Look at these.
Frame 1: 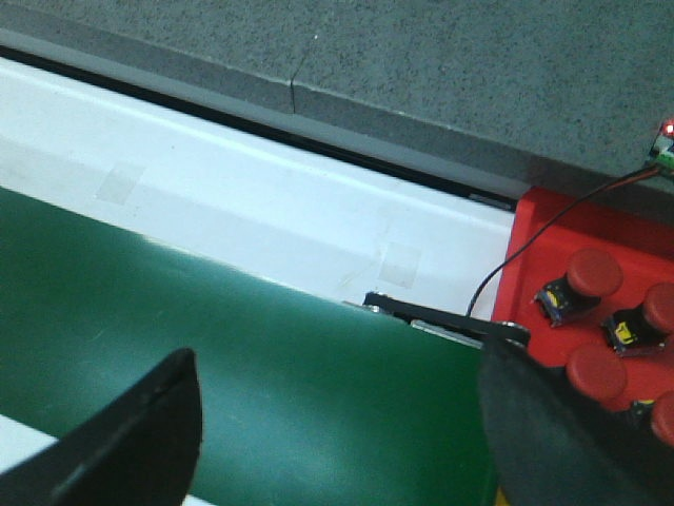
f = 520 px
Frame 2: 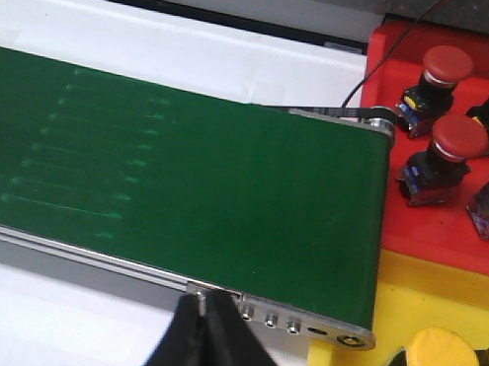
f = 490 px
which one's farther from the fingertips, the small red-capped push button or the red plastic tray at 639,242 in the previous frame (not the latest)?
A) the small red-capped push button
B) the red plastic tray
B) the red plastic tray
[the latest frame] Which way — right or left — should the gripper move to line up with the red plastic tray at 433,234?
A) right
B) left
A) right
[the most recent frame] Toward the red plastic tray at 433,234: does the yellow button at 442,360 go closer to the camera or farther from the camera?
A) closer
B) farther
B) farther
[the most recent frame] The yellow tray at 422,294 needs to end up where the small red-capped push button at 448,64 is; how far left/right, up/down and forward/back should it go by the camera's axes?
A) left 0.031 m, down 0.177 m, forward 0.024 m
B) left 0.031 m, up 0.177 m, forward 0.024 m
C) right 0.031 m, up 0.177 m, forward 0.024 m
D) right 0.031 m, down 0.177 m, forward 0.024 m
C) right 0.031 m, up 0.177 m, forward 0.024 m
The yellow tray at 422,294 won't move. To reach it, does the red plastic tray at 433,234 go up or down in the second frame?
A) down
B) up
A) down
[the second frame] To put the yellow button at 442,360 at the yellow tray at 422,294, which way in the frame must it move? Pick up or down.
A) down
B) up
B) up
